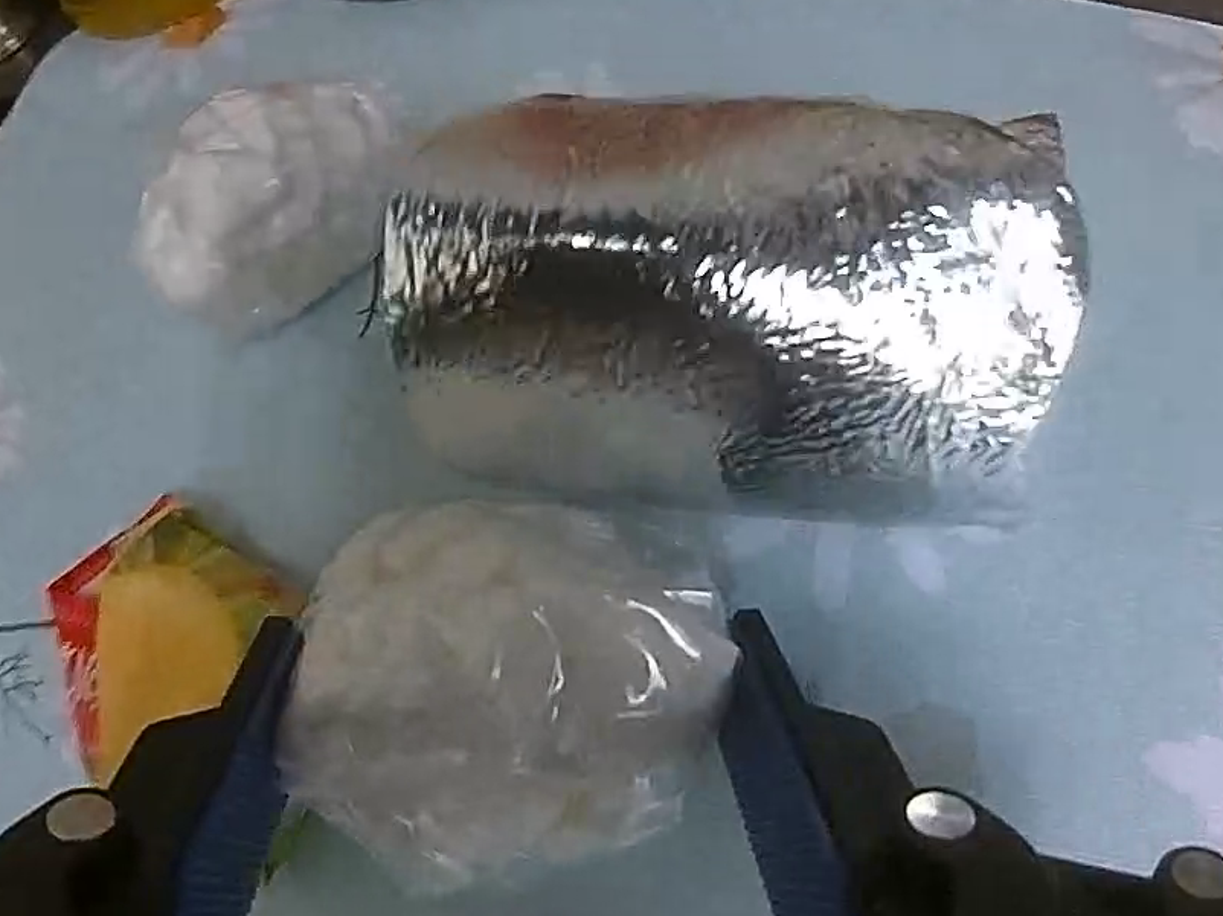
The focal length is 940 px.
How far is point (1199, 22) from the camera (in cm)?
15.2
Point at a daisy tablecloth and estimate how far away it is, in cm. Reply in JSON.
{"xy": [1202, 619], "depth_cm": 10.7}
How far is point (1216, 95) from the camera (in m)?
0.143
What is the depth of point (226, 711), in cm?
9.7
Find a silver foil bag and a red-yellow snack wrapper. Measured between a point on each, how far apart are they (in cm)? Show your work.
Silver foil bag: at (744, 314), depth ≈ 9.6 cm
Red-yellow snack wrapper: at (157, 634), depth ≈ 14.2 cm
Offset across the image ≈ 9.4 cm
Depth offset = 14.2 − 9.6 = 4.6 cm
Distance = √(offset across the image² + depth offset²) = √(9.4² + 4.6²) = 10.5 cm
